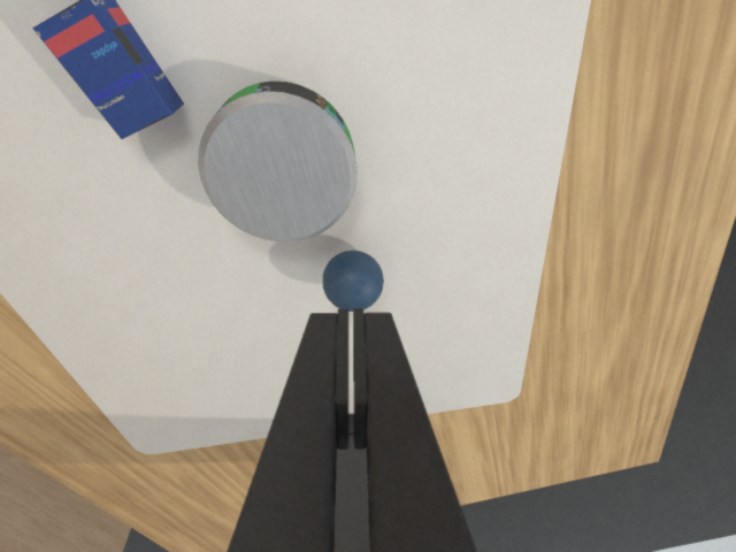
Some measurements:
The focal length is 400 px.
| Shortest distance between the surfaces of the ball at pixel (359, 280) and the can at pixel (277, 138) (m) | 0.027 |
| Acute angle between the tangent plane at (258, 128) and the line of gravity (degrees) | 90 |
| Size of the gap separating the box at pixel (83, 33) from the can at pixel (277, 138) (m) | 0.017 |
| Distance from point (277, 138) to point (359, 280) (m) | 0.099 |
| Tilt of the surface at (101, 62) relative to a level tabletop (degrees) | 0 |
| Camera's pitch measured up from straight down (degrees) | 37 |
